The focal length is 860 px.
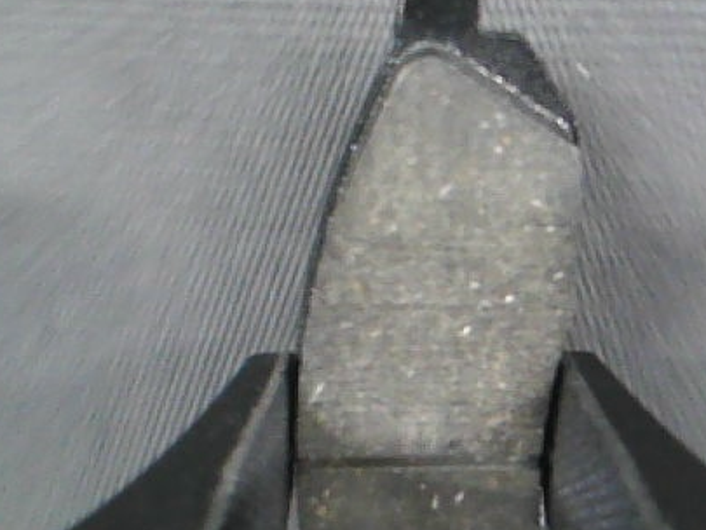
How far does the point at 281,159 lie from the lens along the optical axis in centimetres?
14.4

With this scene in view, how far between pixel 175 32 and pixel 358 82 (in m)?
0.032

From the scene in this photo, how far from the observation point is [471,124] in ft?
0.344

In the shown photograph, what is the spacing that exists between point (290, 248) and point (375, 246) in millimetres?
39

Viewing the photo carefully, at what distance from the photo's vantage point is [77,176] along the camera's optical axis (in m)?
0.151

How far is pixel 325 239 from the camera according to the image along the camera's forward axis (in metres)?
0.113

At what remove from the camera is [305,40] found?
138 millimetres

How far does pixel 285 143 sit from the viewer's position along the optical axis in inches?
5.62

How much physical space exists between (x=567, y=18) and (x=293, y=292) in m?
0.064

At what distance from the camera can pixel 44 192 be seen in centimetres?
15.2

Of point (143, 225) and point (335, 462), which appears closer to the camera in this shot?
point (335, 462)

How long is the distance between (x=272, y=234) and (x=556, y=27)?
0.190 feet

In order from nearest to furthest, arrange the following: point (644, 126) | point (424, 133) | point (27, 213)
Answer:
point (424, 133) → point (644, 126) → point (27, 213)

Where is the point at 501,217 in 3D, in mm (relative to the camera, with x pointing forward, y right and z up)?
(108, 19, 6)

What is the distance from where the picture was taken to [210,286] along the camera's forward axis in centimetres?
15.1

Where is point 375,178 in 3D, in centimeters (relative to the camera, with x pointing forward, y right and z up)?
(10.8, 0.3, 1.1)

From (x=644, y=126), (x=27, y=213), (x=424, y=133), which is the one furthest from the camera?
(x=27, y=213)

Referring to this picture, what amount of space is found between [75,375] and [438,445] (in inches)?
3.00

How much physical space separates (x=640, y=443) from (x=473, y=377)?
0.084ft

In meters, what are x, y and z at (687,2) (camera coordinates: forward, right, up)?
(0.126, 0.051, 0.040)

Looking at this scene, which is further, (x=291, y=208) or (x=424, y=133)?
(x=291, y=208)

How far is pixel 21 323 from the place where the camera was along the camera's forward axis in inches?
6.23

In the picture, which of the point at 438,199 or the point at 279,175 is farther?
the point at 279,175
